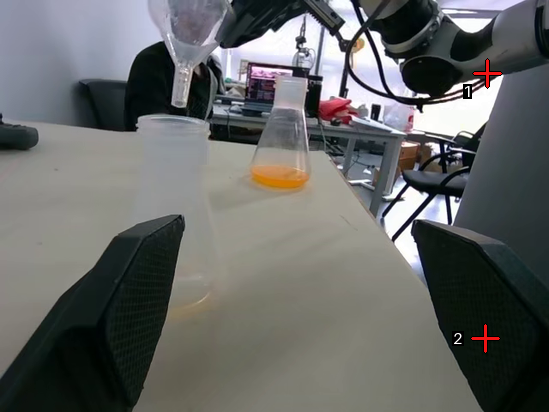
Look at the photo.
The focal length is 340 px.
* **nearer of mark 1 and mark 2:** mark 2
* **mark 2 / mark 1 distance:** 40.6 cm
